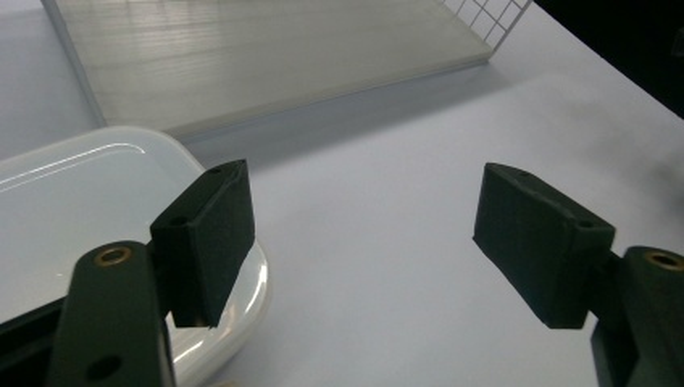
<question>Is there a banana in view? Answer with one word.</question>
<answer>No</answer>
<question>So is point (x=266, y=236) further from the camera than 10 cm, would you say? Return JSON.</question>
<answer>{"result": true}</answer>
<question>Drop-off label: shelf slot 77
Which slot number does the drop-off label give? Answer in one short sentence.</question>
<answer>The label gives slot 77.</answer>
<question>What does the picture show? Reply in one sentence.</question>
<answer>Two dark gripper fingers are held open above a white surface, with a glossy white dish with rounded corners on the left and a pale, flat-sided object with a white wire grid beside it at the back.</answer>
<question>Give me the range from the camera to the point at (x=89, y=194). Give it in cm. Return JSON.</question>
<answer>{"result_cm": 17.2}</answer>
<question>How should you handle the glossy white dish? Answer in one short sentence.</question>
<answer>Grip it gently by the rim and keep it level.</answer>
